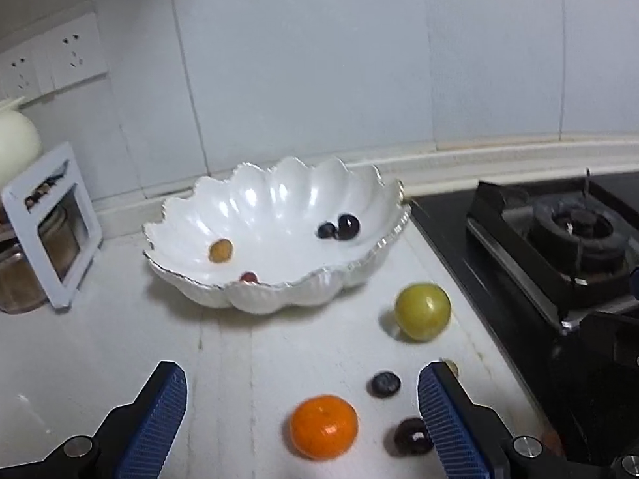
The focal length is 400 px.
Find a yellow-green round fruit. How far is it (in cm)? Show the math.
Position in the image: (424, 307)
Edge pixels: (422, 283), (422, 341)
Size in pixels = 341 − 283 = 58 px
Physical size ≈ 4.7 cm
Distance = focal length × physical size ÷ size in pixels = 400 × 4.7 ÷ 58 = 32.4 cm
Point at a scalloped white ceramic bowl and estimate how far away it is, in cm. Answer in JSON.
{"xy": [272, 212], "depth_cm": 52.2}
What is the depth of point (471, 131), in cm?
55.9
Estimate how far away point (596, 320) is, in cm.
13.1
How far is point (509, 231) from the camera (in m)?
0.361
